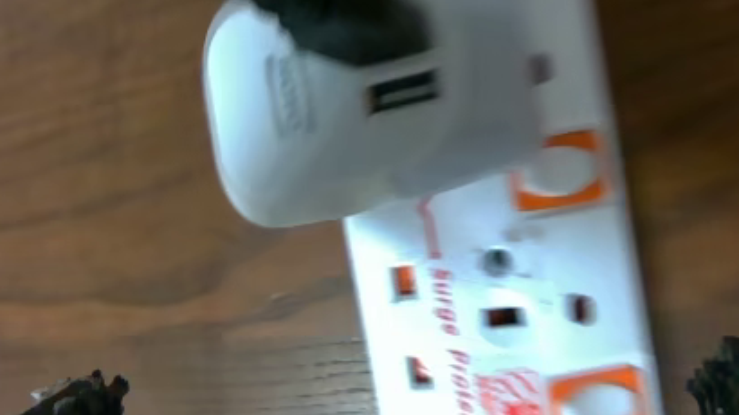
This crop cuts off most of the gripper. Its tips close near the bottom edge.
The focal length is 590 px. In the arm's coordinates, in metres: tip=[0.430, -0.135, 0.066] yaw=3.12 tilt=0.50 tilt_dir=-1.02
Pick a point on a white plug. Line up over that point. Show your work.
White plug: pixel (341, 138)
Going straight down, the gripper lands at: (445, 340)
Error right in the picture ≈ -0.012 m
Error up in the picture ≈ 0.046 m
Picture right, in the arm's axes = (cos(yaw), sin(yaw)) = (cos(3.12), sin(3.12)) = (-1.000, 0.022)
Picture up, in the arm's axes = (-sin(yaw), cos(yaw)) = (-0.022, -1.000)
Move = error right × picture right + error up × picture up = -0.012 × (-1.000, 0.022) + 0.046 × (-0.022, -1.000) = (0.011, -0.046) m
Goal = tip + move = (0.430, -0.135) + (0.011, -0.046) = (0.441, -0.181) m
Length of the move = √(0.011² + (-0.046)²) = 0.047 m
Lined up before the move (within 0.02 m)? 0.047 ≥ 0.02, so no
